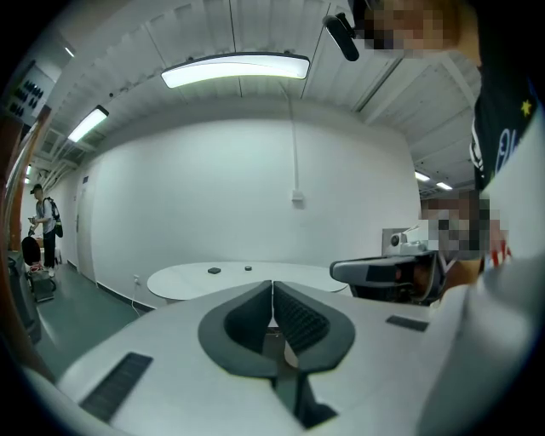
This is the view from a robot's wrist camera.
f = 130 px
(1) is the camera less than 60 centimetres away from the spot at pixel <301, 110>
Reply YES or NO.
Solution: NO.
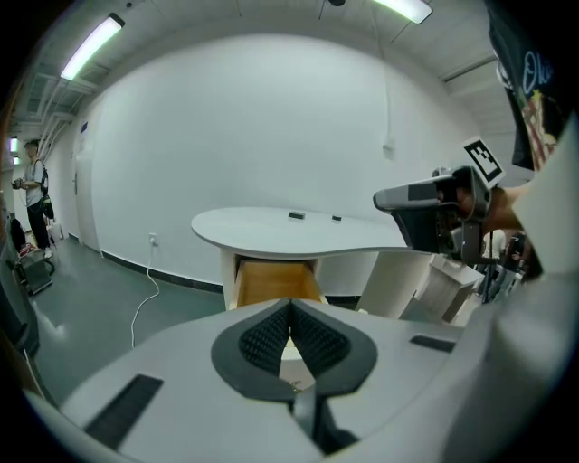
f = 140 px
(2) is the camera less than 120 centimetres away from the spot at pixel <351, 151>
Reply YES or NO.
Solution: YES.
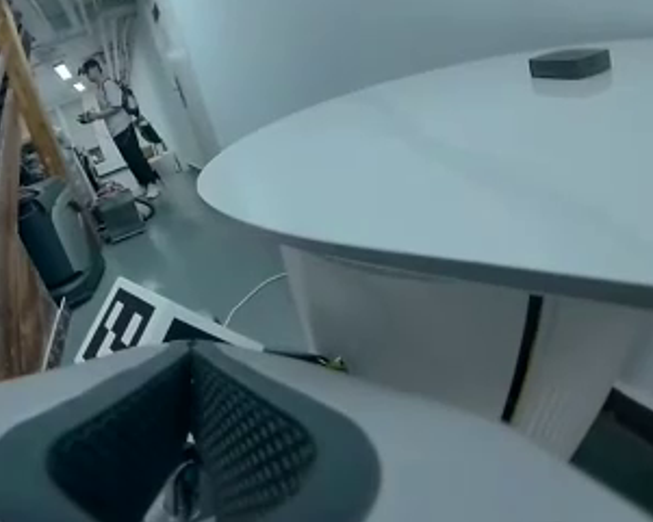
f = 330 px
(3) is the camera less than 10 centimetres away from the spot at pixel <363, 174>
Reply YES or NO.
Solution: NO.
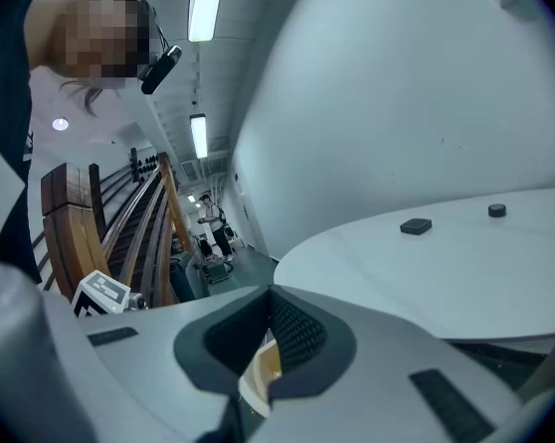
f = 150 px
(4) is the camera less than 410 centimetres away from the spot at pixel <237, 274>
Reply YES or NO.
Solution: YES.
